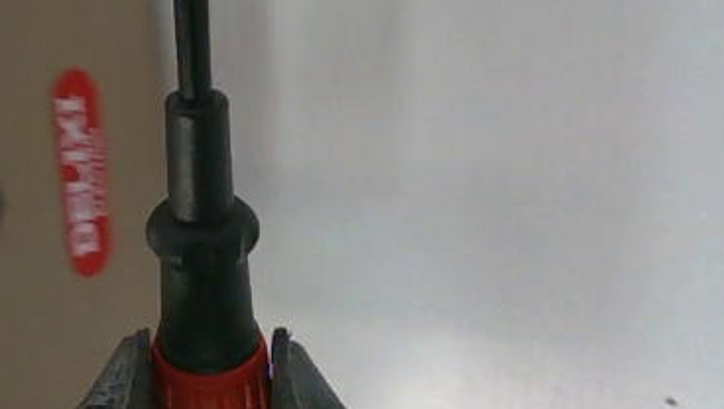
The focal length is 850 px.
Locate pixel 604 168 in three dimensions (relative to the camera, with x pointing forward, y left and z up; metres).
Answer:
(0.299, -0.078, 0.012)

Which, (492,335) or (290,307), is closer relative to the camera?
(492,335)

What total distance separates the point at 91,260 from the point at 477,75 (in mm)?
156

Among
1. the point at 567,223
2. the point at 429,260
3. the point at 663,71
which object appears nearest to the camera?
the point at 663,71

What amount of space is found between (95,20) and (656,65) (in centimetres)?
19.2

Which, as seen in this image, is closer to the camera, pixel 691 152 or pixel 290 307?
pixel 691 152

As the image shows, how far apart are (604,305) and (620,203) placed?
0.120ft

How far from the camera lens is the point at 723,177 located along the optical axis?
0.938ft

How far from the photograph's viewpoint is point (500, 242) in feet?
1.05

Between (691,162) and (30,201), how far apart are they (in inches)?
8.50

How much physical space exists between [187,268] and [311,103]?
8.72 inches

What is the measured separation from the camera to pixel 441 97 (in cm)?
31.6

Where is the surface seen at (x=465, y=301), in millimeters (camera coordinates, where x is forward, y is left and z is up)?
(330, -37, -37)

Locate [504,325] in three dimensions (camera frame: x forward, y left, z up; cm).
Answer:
(32.6, -5.1, -4.5)

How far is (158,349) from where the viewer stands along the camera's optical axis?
12.8 cm

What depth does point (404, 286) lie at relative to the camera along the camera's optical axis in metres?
0.34

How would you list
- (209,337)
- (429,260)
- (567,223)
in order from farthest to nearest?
(429,260), (567,223), (209,337)

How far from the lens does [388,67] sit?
32.1 centimetres

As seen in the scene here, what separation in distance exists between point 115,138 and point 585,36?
17.2 cm

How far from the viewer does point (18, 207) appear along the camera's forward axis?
27.3 centimetres

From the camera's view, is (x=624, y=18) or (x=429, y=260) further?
(x=429, y=260)

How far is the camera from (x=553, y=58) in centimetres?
29.8

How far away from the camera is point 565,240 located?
310 millimetres
